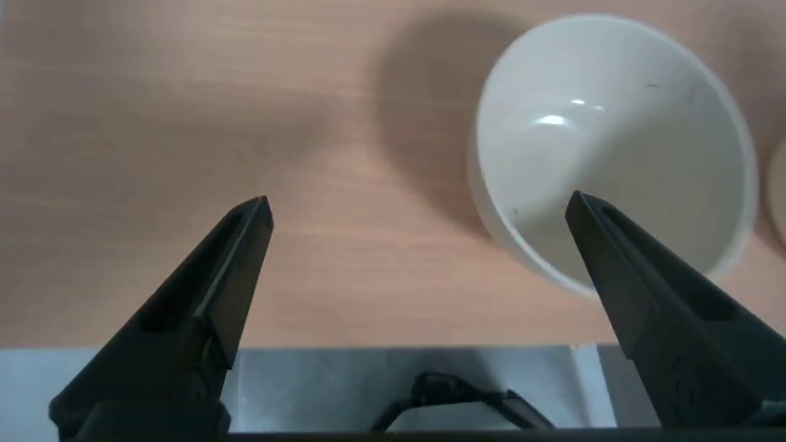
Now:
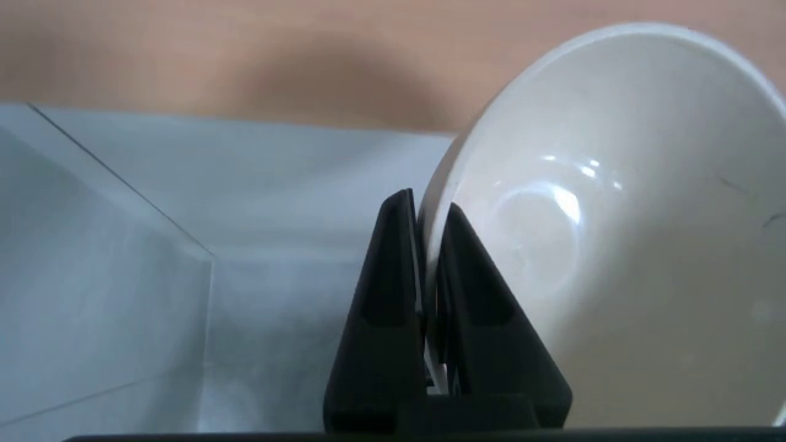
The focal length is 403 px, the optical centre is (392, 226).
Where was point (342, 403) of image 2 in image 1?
on the gripper
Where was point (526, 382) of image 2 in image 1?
on the gripper
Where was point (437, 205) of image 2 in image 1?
moved
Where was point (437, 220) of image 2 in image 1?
moved
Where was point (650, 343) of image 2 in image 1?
out of view
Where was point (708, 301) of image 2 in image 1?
out of view
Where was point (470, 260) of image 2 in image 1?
on the gripper
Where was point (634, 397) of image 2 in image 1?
out of view
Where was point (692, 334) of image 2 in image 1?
out of view
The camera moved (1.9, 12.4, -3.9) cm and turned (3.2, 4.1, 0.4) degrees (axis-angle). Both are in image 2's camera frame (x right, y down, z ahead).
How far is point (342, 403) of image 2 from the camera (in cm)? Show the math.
Same point in image 1: it moves with the camera, so can't triangulate
Depth ≈ 6.2 cm
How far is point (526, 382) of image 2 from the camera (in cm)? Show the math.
Same point in image 1: it moves with the camera, so can't triangulate
Depth ≈ 6.5 cm
